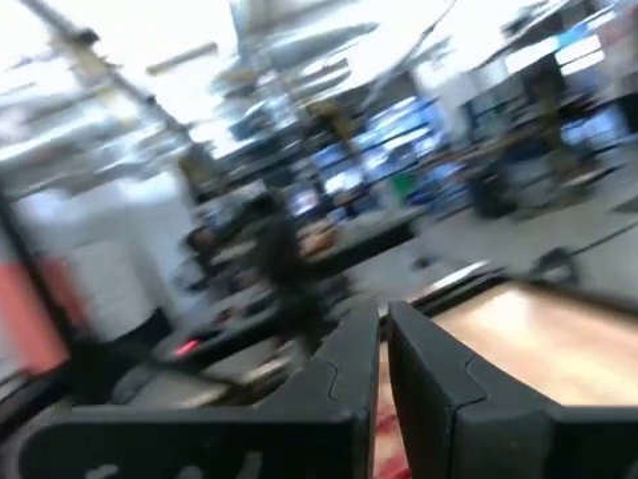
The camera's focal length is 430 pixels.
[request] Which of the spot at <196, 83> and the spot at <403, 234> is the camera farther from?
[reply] spot at <196, 83>
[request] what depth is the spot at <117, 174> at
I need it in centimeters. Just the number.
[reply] 442
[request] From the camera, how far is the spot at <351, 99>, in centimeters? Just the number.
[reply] 494
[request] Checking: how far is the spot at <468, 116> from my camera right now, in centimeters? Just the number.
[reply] 478
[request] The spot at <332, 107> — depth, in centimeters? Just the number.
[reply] 493
